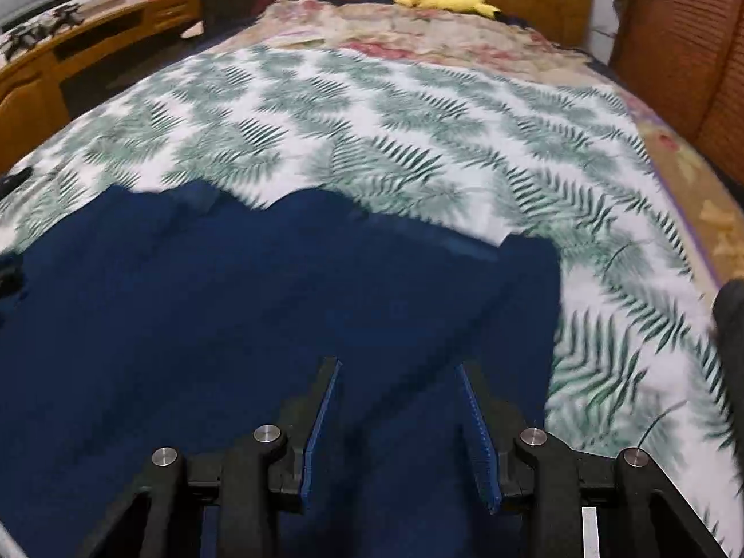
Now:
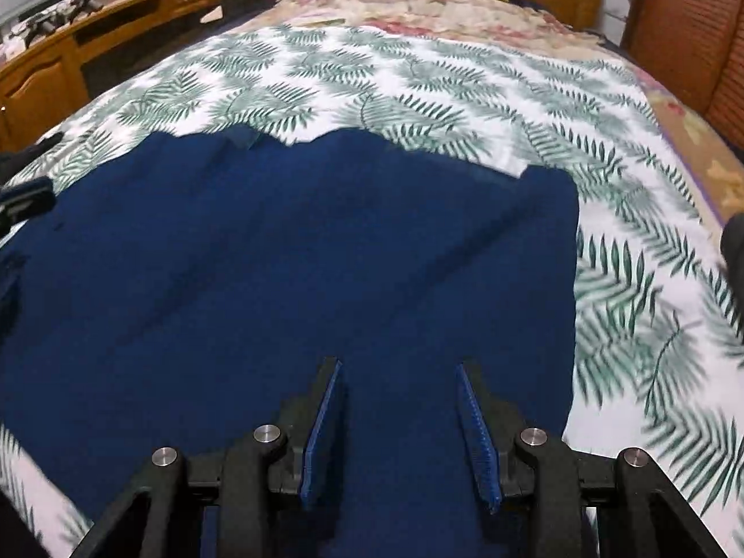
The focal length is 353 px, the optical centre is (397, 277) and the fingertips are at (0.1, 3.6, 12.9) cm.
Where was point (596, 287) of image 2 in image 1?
[575, 377]
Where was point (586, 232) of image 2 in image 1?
[568, 308]
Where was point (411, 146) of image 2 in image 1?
[380, 207]
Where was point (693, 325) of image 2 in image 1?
[676, 408]
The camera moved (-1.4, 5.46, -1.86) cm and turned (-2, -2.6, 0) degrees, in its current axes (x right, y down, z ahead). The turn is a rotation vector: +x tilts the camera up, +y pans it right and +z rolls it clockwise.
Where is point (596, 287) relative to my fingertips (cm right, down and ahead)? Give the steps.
In image 1: (575, 377)
Lens distortion: too large to triangulate
Estimated depth ≈ 22.7 cm
Right of the camera ≈ 14.4 cm
Down from the camera ≈ 0.7 cm
Offset = (right, down, depth) - fingertips = (14.4, 0.7, 22.7) - (0.1, 3.6, 12.9) = (14.3, -2.9, 9.8) cm
Between the fingers? no
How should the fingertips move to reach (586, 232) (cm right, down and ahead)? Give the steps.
In image 1: (568, 308)
Lens distortion: too large to triangulate
Estimated depth ≈ 26.7 cm
Right of the camera ≈ 16.0 cm
Down from the camera ≈ -3.9 cm
Offset = (right, down, depth) - fingertips = (16.0, -3.9, 26.7) - (0.1, 3.6, 12.9) = (15.9, -7.5, 13.8) cm
Between the fingers? no
